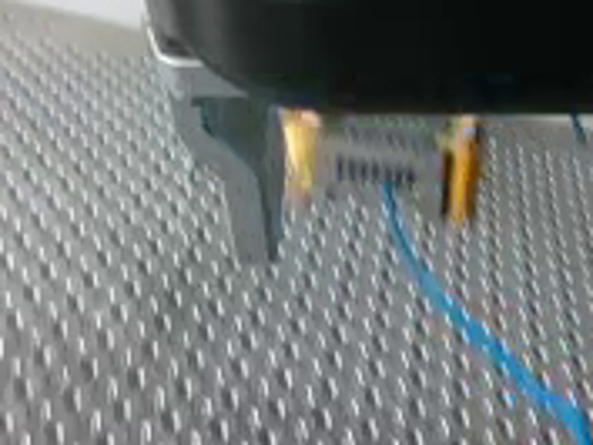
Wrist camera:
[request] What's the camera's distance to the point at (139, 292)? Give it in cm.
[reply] 49.5 cm.
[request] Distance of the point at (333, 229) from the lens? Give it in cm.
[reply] 57.5 cm.
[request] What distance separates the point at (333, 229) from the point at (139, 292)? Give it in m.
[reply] 0.128 m.
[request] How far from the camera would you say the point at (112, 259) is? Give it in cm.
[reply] 51.4 cm.
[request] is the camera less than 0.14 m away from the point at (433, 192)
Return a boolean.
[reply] False
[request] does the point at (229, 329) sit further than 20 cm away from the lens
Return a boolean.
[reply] True
